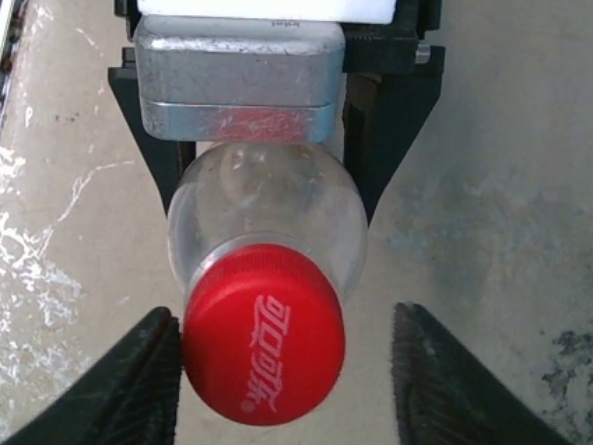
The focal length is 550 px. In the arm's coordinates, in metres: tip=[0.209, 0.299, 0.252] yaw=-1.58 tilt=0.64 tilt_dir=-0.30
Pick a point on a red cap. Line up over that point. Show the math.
Red cap: at (263, 353)
Where the gripper would land: (288, 333)
Error right in the picture ≈ -0.005 m
Error up in the picture ≈ -0.003 m
Picture right, in the arm's axes = (cos(yaw), sin(yaw)) = (cos(-1.58), sin(-1.58)) = (-0.009, -1.000)
Picture up, in the arm's axes = (-sin(yaw), cos(yaw)) = (1.000, -0.009)
Move = error right × picture right + error up × picture up = -0.005 × (-0.009, -1.000) + (-0.003) × (1.000, -0.009) = (-0.003, 0.005) m
New position = tip + move = (0.209, 0.299) + (-0.003, 0.005) = (0.206, 0.304) m
Distance to move = √((-0.003)² + 0.005²) = 0.006 m
Lined up before the move (within 0.02 m)? 0.006 < 0.02, so yes
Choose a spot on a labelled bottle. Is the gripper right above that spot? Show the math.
Labelled bottle: at (252, 234)
Where the gripper would land: (288, 333)
Error right in the picture ≈ -0.005 m
Error up in the picture ≈ 0.017 m
Picture right, in the arm's axes = (cos(yaw), sin(yaw)) = (cos(-1.58), sin(-1.58)) = (-0.009, -1.000)
Picture up, in the arm's axes = (-sin(yaw), cos(yaw)) = (1.000, -0.009)
Move = error right × picture right + error up × picture up = -0.005 × (-0.009, -1.000) + 0.017 × (1.000, -0.009) = (0.017, 0.005) m
New position = tip + move = (0.209, 0.299) + (0.017, 0.005) = (0.226, 0.304) m
Distance to move = √(0.017² + 0.005²) = 0.018 m
Lined up (within 0.02 m)? 0.018 < 0.02, so yes
